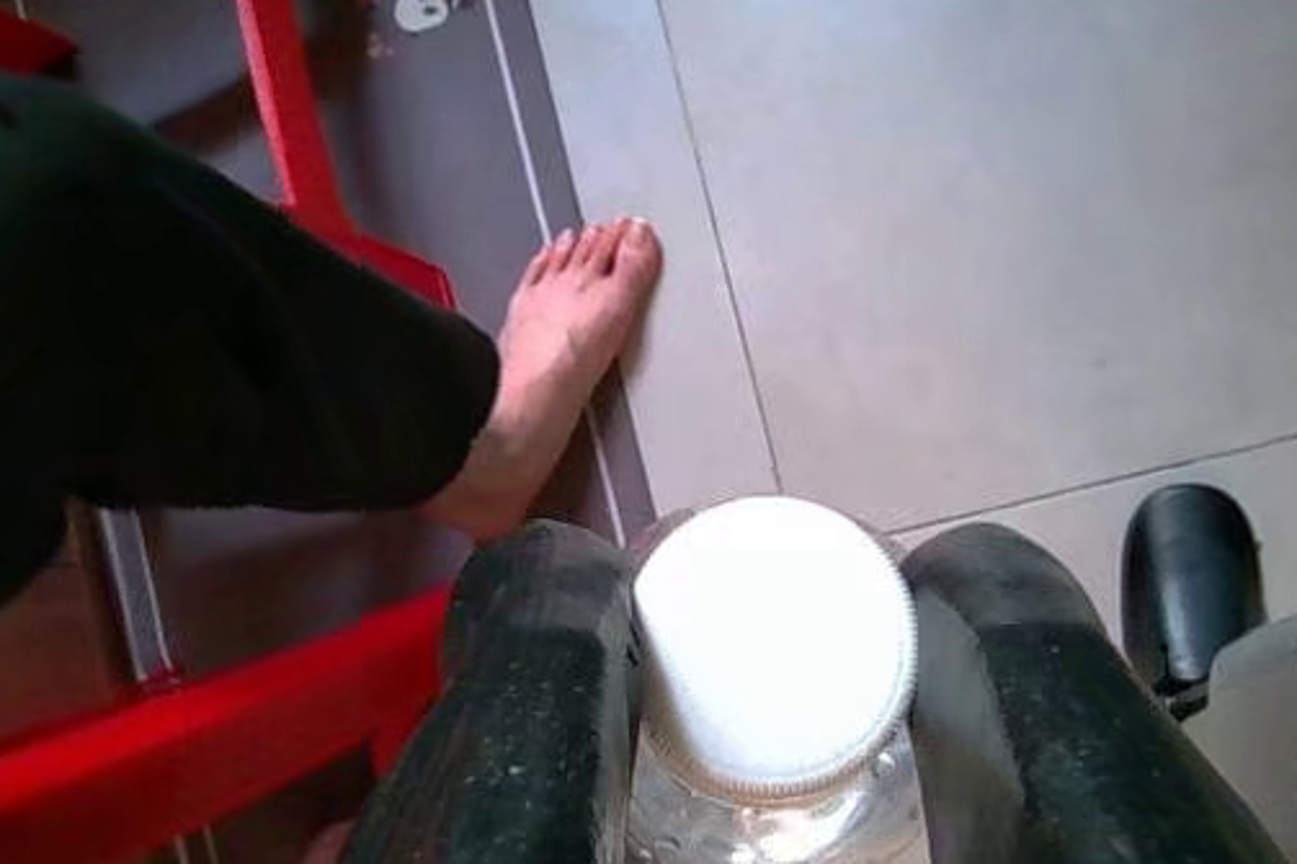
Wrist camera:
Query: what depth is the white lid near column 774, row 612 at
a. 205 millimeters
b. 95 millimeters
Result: b
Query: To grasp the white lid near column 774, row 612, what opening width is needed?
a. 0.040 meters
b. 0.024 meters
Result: b
